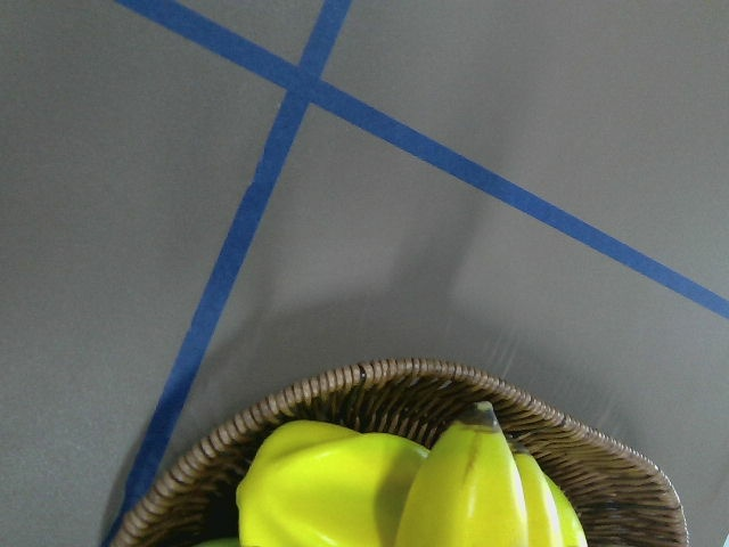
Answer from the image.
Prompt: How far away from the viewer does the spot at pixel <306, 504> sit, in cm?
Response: 17.2

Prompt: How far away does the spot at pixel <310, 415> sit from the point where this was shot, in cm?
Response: 20.8

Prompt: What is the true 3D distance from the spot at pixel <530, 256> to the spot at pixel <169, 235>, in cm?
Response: 17.2

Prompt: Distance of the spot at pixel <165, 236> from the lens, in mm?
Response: 205

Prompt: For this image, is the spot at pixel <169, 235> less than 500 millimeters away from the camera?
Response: Yes.

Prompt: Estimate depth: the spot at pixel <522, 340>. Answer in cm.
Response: 27.6

